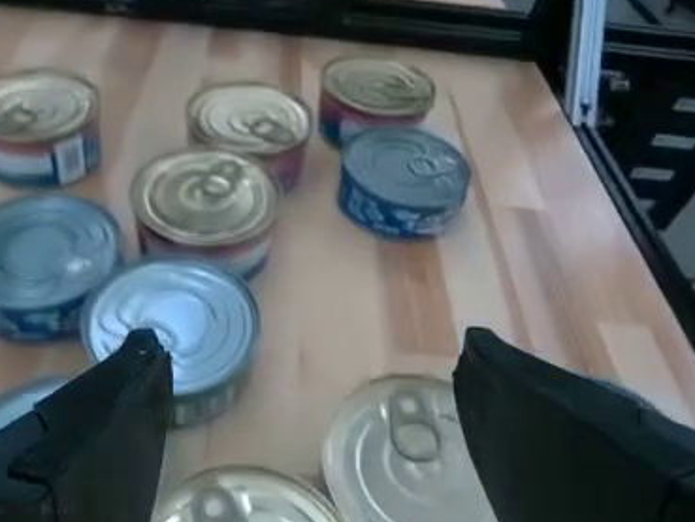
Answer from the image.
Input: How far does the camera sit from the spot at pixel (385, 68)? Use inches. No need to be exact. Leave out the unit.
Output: 19
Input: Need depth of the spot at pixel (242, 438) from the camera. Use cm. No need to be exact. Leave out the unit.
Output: 28
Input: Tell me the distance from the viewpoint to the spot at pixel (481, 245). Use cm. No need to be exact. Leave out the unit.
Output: 42
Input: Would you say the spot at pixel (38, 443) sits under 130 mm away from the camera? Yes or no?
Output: yes
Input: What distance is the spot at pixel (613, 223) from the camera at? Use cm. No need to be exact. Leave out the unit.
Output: 46
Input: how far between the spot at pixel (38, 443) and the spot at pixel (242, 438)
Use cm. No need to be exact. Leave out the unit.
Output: 23
